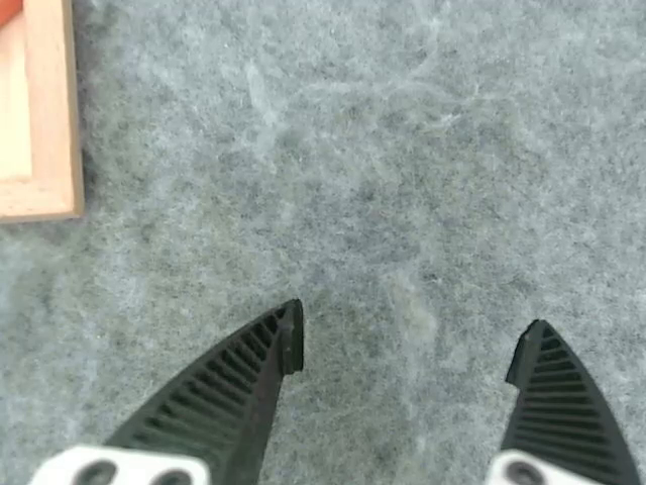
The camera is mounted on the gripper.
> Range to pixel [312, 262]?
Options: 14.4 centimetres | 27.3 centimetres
14.4 centimetres
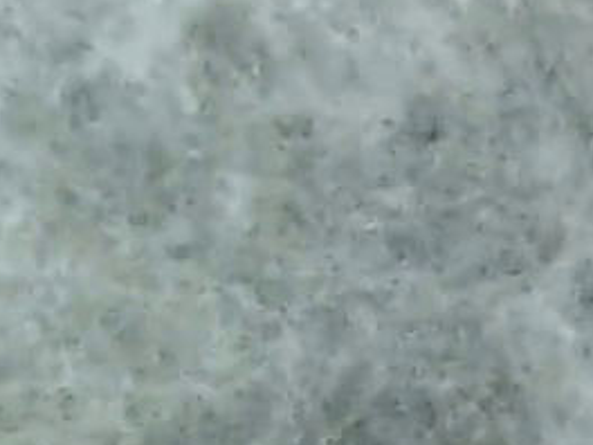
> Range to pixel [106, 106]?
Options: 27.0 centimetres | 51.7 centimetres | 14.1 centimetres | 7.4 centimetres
14.1 centimetres
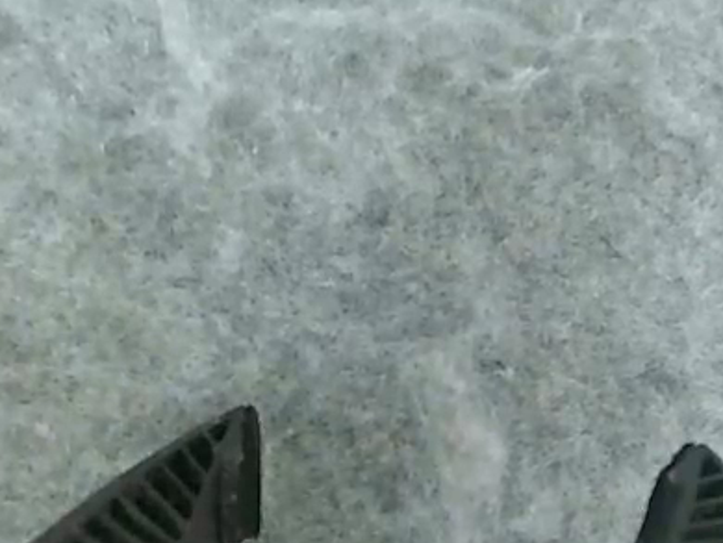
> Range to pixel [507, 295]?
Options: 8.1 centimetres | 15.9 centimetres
15.9 centimetres
